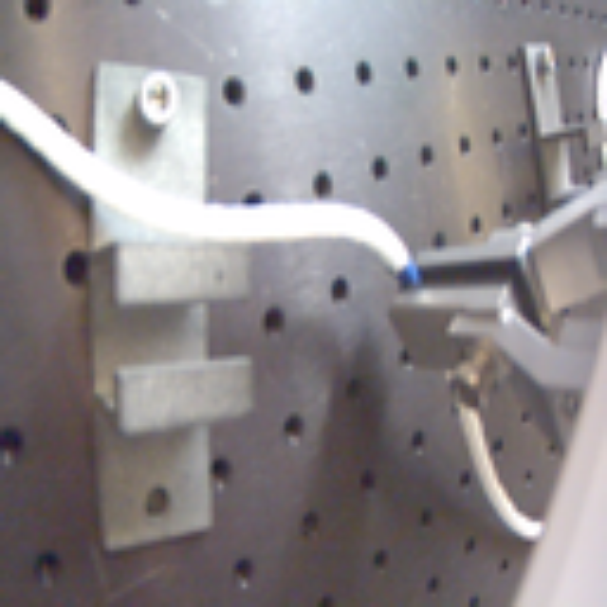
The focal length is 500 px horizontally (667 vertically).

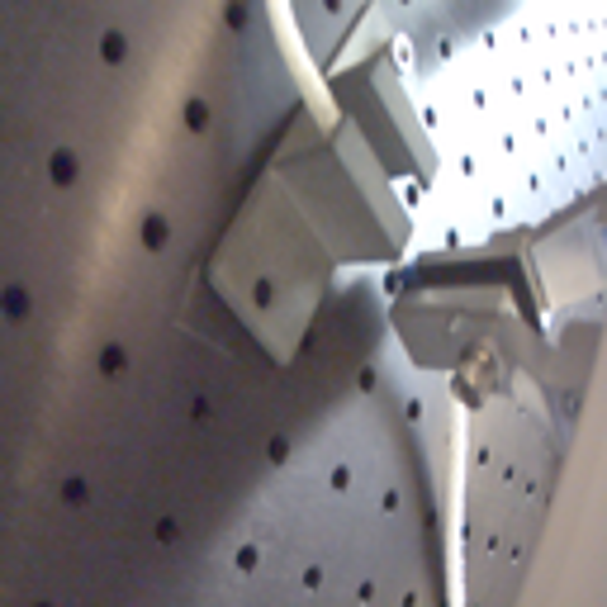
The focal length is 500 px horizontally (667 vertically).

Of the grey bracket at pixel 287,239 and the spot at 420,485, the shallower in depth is the grey bracket at pixel 287,239.
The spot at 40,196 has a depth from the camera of 95 mm.
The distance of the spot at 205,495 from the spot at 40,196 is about 67 mm.
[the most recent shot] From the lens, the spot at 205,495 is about 120 mm away.
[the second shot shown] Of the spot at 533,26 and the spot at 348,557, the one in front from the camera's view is the spot at 348,557.
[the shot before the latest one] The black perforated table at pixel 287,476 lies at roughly 142 mm from the camera.
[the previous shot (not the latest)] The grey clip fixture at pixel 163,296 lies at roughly 92 mm from the camera.
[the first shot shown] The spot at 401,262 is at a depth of 133 mm.
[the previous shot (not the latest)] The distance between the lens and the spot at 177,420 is 94 mm.
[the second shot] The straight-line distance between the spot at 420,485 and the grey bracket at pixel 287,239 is 85 mm.
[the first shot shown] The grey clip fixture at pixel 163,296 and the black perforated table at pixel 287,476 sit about 67 mm from each other.
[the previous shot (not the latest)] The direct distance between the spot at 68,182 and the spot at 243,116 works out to 50 mm.
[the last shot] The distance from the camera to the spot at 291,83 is 133 mm.
